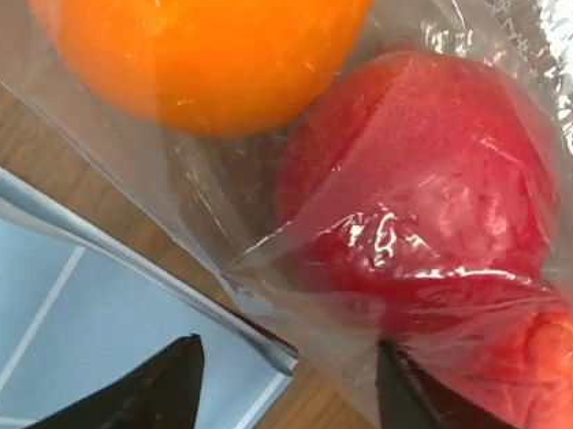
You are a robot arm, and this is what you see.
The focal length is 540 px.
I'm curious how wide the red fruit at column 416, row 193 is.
70 millimetres.

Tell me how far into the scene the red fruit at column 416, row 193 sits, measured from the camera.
125 millimetres.

